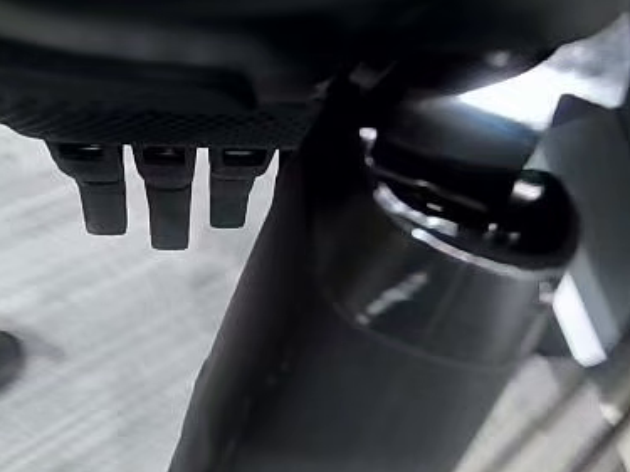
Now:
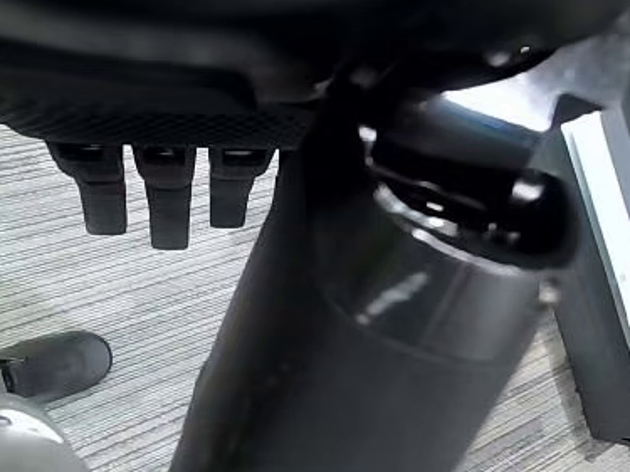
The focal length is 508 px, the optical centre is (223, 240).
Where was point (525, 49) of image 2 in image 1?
on the gripper
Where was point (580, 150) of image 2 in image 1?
hidden
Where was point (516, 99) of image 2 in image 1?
on the gripper
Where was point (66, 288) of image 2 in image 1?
out of view
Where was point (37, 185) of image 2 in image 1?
out of view
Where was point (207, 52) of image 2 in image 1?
on the gripper
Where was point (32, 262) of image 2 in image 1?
out of view
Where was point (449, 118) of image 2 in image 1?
on the gripper
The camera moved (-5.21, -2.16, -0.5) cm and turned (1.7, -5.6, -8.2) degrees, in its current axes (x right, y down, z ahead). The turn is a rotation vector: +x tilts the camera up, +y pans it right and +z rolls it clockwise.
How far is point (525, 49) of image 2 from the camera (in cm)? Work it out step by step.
Same point in image 1: it moves with the camera, so can't triangulate
Depth ≈ 6.4 cm
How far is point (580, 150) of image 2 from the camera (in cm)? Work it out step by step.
Same point in image 1: hidden, so can't triangulate
Depth ≈ 69.8 cm
